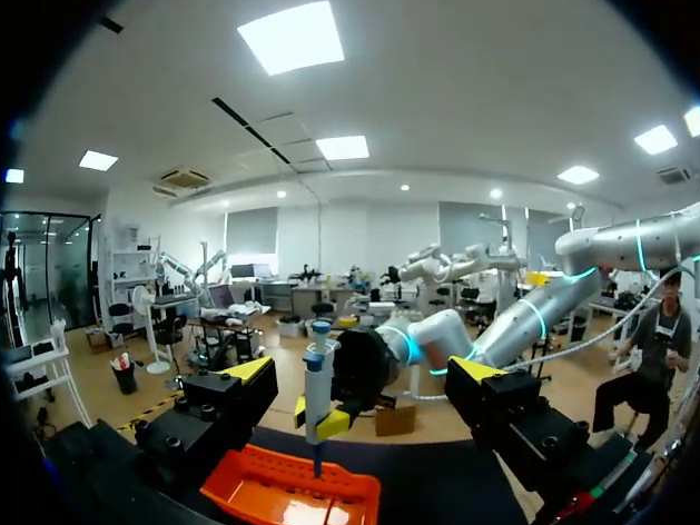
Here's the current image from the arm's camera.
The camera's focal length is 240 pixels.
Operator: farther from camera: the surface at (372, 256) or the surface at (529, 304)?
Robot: The surface at (372, 256).
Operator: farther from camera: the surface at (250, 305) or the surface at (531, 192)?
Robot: The surface at (531, 192).
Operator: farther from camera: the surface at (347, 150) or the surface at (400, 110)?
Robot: The surface at (347, 150).
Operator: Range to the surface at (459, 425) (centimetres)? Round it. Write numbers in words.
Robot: One hundred twenty-nine centimetres.
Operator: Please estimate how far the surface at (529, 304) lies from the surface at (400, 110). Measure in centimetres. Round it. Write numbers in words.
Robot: Two hundred eighteen centimetres.
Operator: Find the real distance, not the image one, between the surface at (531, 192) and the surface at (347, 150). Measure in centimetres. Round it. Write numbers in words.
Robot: Three hundred forty-six centimetres.
